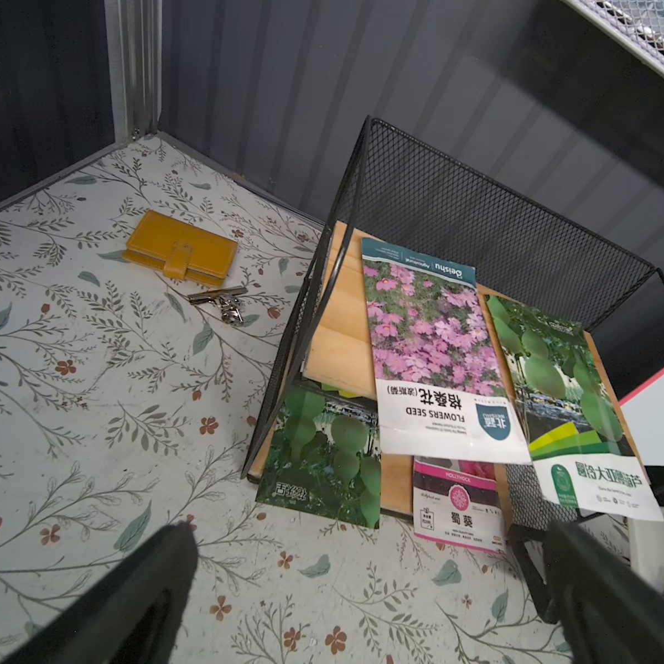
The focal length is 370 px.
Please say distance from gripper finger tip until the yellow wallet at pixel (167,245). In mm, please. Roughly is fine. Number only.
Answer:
416
